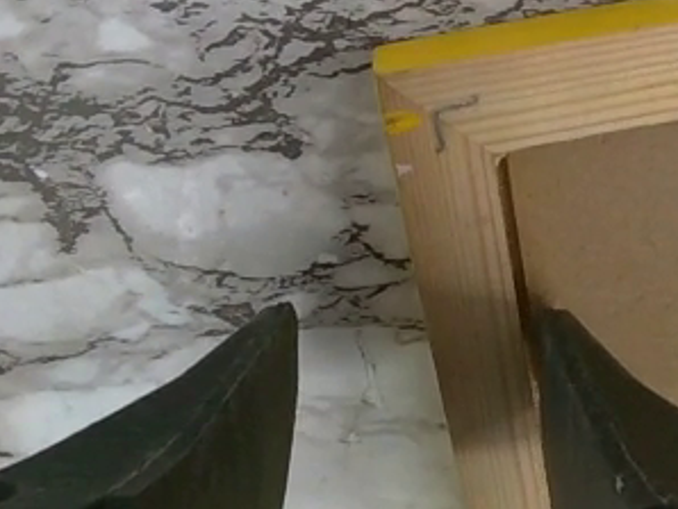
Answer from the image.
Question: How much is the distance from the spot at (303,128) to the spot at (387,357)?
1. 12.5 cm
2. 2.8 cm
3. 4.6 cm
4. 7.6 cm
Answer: 3. 4.6 cm

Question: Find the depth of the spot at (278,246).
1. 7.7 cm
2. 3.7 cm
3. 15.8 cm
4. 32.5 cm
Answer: 3. 15.8 cm

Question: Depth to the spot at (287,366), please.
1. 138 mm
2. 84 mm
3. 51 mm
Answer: 1. 138 mm

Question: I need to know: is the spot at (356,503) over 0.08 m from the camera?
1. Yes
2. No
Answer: 1. Yes

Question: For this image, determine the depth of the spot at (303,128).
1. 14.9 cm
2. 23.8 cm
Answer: 1. 14.9 cm

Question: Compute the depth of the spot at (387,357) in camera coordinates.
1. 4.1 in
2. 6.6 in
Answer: 2. 6.6 in

